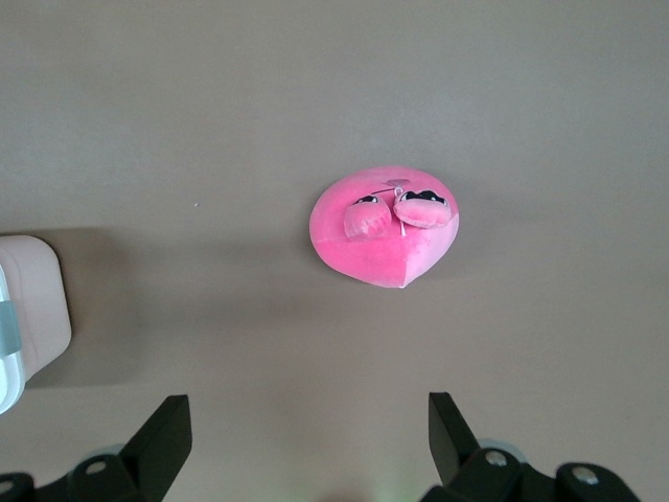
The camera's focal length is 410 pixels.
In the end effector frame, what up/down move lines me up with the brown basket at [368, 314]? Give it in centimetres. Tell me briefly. I can't find the brown basket in this picture.
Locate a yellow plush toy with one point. No yellow plush toy in view, so I can't say.
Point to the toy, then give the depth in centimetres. [387, 229], 43.1 cm
